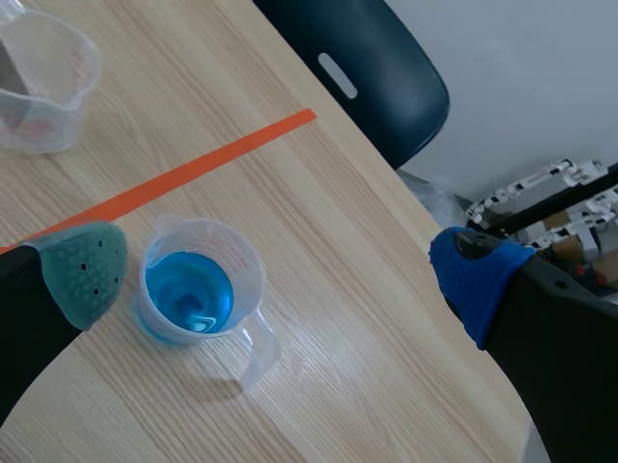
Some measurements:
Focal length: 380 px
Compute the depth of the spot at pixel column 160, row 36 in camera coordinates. Approx. 0.467 m.
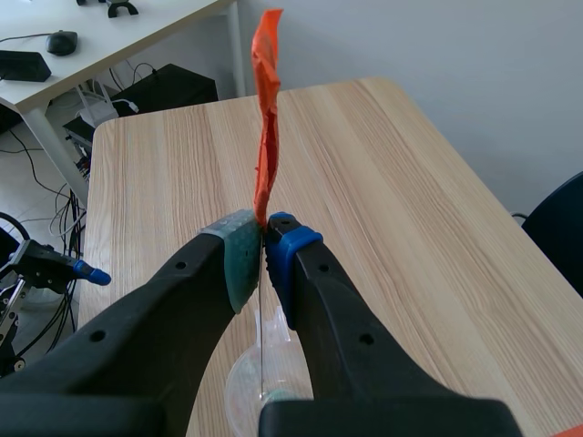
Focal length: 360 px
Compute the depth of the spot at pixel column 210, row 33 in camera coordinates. Approx. 1.243 m.
